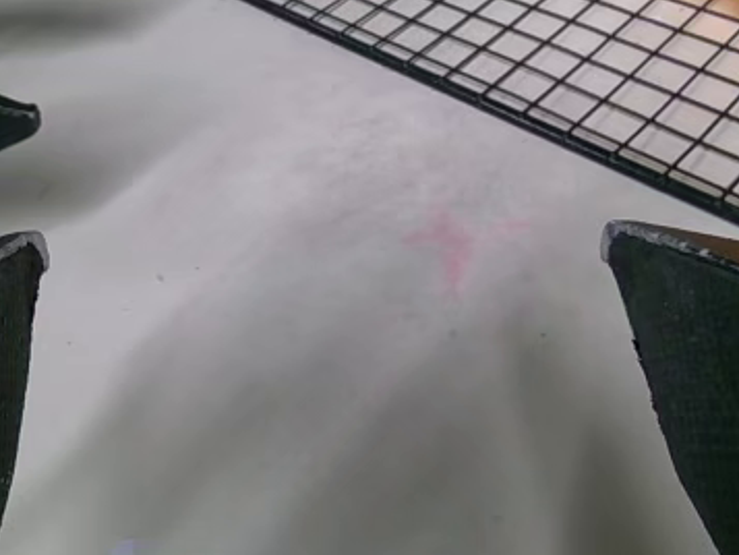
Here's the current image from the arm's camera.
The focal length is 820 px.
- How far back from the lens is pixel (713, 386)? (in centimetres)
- Approximately 8.7 centimetres.
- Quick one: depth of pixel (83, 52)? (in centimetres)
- Approximately 24.1 centimetres.
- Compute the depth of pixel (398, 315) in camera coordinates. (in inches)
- Approximately 6.9 inches.
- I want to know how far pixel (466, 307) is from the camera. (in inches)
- Approximately 6.9 inches.
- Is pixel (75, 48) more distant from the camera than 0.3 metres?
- No.
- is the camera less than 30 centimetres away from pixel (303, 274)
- Yes.
